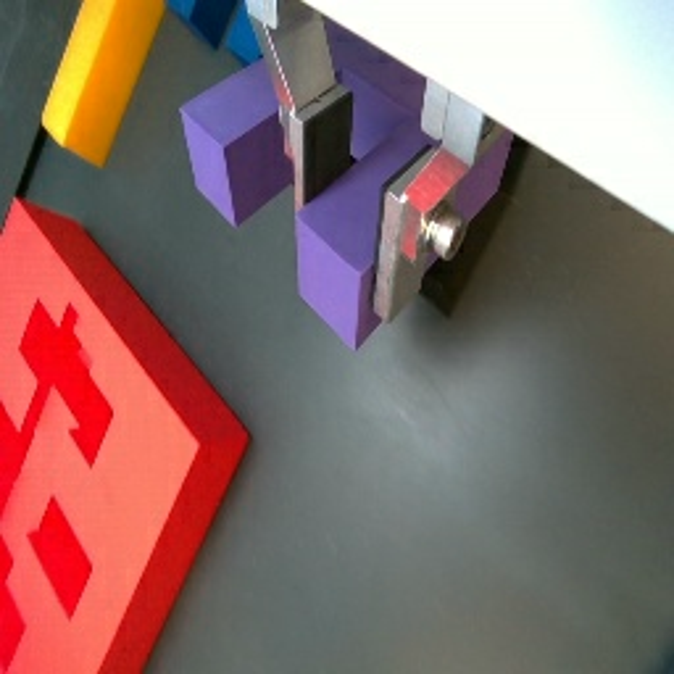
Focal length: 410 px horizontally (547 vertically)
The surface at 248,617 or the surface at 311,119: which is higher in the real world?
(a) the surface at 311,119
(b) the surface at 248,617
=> (a) the surface at 311,119
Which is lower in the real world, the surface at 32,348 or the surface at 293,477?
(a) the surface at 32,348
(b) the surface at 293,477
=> (b) the surface at 293,477
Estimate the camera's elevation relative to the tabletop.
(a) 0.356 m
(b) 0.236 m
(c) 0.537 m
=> (b) 0.236 m
